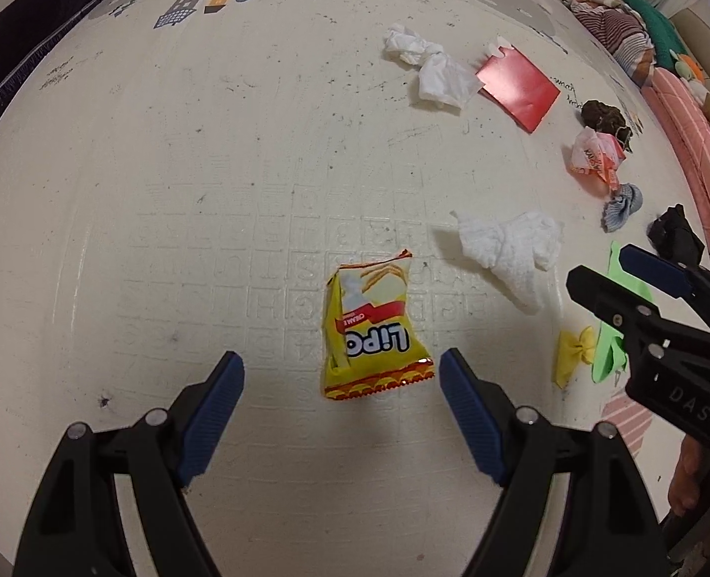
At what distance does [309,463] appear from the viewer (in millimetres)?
169

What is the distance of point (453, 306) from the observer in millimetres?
208

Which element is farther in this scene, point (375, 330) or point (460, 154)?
point (460, 154)

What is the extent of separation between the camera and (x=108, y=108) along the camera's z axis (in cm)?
19.3

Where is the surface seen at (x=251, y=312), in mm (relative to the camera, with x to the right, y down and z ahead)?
(-65, 15, 184)

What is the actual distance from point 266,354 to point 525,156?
298 millimetres

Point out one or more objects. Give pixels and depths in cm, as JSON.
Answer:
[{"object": "yellow snack bag", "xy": [372, 329], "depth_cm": 16.8}]

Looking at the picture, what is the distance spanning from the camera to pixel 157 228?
183 millimetres

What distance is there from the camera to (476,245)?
19.5 centimetres

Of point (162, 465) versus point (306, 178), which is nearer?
point (162, 465)

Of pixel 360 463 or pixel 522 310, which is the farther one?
pixel 522 310

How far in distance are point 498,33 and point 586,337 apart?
1.466 ft

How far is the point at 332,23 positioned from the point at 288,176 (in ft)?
0.78

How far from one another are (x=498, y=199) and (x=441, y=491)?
235mm

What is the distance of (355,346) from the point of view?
0.17 m

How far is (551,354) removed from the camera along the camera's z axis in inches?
8.42

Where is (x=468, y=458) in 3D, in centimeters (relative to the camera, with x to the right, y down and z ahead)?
(8.2, 12.2, 18.5)

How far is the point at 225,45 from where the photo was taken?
0.23 m
